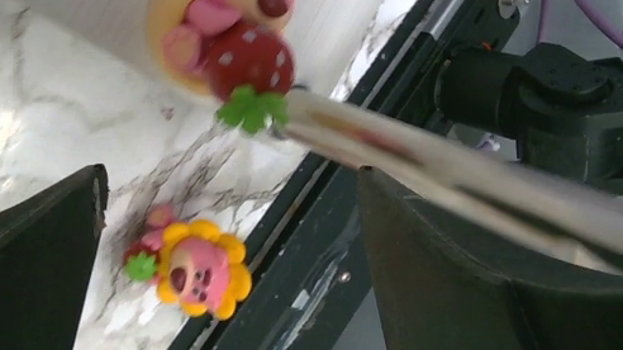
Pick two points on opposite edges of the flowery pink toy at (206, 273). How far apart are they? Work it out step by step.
Physical size ≈ 6.4 cm
Edges: (143, 235), (245, 297)
Apparent size = √((245 − 143)² + (297 − 235)²) = 119 px
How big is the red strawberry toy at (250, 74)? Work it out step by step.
Physical size ≈ 3.3 cm
Edges: (235, 25), (266, 121)
Apparent size = √((266 − 235)² + (121 − 25)²) = 101 px
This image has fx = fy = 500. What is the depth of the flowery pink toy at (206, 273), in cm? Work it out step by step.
Depth = focal length × physical size / apparent size = 500 × 6.4 / 119 = 26.9 cm
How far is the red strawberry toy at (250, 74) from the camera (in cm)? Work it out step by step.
Depth = focal length × physical size / apparent size = 500 × 3.3 / 101 = 16.3 cm
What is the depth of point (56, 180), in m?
0.250
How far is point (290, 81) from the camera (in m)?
0.167
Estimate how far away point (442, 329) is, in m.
0.086
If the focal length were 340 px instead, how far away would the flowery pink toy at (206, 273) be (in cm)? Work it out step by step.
Depth = focal length × physical size / apparent size = 340 × 6.4 / 119 = 18.3 cm
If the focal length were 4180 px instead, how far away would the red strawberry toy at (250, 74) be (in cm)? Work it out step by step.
Depth = focal length × physical size / apparent size = 4180 × 3.3 / 101 = 136.6 cm
